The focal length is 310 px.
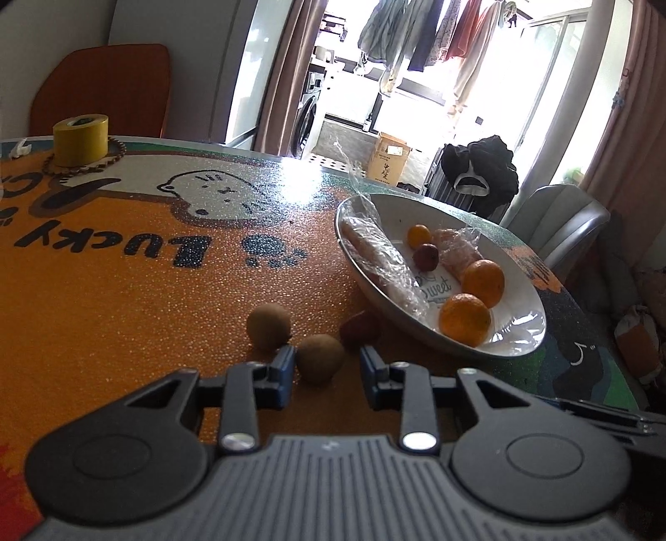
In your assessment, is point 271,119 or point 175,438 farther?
point 271,119

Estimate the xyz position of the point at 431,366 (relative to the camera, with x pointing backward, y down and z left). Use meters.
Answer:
(-0.194, 0.060, -0.070)

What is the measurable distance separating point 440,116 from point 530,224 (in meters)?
1.685

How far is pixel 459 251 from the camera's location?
0.278 metres

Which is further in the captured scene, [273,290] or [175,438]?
[273,290]

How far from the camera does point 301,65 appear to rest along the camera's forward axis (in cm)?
105.7

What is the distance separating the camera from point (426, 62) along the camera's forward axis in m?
1.694

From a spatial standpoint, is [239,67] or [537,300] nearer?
[537,300]

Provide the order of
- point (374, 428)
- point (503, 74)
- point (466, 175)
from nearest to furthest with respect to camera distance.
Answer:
point (374, 428) → point (466, 175) → point (503, 74)

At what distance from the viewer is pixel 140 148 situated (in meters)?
0.333

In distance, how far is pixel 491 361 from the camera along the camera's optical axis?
0.704ft

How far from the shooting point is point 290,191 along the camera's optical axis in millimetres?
337

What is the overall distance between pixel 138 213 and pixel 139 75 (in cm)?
71.3

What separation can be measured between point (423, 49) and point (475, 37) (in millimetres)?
424

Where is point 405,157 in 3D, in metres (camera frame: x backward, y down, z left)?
(-2.494, -1.051, -0.672)

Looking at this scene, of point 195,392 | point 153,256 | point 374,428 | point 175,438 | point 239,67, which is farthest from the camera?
point 239,67

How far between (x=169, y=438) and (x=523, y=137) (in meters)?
2.050

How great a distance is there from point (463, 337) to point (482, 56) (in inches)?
91.53

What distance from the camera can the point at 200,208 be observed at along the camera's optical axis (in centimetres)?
26.2

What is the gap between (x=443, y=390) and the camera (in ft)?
0.299

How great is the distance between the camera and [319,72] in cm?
160.7

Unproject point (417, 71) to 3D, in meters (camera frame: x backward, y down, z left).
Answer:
(-1.757, -1.452, -0.628)

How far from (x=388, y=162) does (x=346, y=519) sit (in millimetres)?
2778
